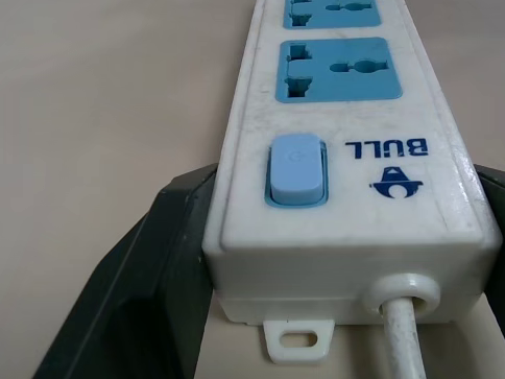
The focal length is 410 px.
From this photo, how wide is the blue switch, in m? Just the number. 0.01
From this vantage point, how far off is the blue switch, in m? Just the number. 0.09
